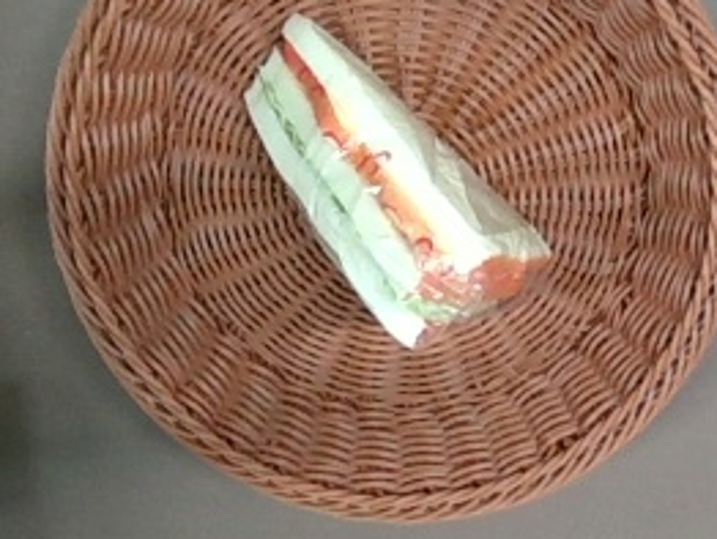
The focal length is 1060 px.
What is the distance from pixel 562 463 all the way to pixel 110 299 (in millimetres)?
213

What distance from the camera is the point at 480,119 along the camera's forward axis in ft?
1.540

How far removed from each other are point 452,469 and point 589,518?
0.302 feet

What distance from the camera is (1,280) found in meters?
0.532

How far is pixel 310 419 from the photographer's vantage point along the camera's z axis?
1.674ft

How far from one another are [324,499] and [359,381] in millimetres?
60

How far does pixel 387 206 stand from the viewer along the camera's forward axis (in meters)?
0.394

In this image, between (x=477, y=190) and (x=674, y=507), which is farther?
(x=674, y=507)

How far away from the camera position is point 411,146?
403 millimetres

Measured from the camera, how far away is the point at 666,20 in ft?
1.353

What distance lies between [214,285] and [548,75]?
7.15 inches

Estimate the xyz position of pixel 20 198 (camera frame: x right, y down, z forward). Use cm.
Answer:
(-15.5, -3.2, 52.1)

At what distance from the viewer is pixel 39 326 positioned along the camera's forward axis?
21.12 inches

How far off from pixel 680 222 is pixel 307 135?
6.52 inches

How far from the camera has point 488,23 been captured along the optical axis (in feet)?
1.512

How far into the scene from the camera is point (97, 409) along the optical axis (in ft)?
1.788

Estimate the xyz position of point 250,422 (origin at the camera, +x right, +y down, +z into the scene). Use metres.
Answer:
(-0.049, 0.072, 0.500)

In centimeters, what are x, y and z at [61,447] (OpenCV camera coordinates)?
(-14.8, 9.1, 55.2)

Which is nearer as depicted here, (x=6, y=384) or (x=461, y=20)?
(x=461, y=20)

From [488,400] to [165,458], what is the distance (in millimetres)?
168

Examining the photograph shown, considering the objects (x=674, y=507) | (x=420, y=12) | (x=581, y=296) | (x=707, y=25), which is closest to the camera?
(x=707, y=25)

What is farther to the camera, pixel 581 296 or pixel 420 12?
pixel 581 296

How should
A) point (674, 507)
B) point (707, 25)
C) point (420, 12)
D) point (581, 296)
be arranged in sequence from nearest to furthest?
point (707, 25) → point (420, 12) → point (581, 296) → point (674, 507)
